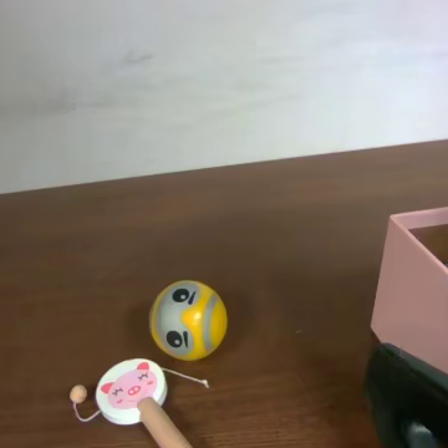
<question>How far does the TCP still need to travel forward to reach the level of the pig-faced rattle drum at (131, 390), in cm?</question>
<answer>13.1 cm in the pointing direction.</answer>
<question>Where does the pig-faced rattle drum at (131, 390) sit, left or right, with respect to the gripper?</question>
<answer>Left for the pig-faced rattle drum at (131, 390).</answer>
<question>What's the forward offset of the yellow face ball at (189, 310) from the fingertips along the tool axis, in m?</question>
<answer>0.156 m forward.</answer>
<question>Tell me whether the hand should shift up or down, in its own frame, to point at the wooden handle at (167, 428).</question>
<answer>Move the gripper down.</answer>
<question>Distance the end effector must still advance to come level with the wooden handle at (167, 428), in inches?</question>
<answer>About 3.9 in.</answer>
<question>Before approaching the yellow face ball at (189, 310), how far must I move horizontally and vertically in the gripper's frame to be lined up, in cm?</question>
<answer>It's 0.8 cm right and 10.5 cm down.</answer>
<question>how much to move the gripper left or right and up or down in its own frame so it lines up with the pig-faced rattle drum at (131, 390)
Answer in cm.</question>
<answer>It's 3.3 cm left and 15.4 cm down.</answer>
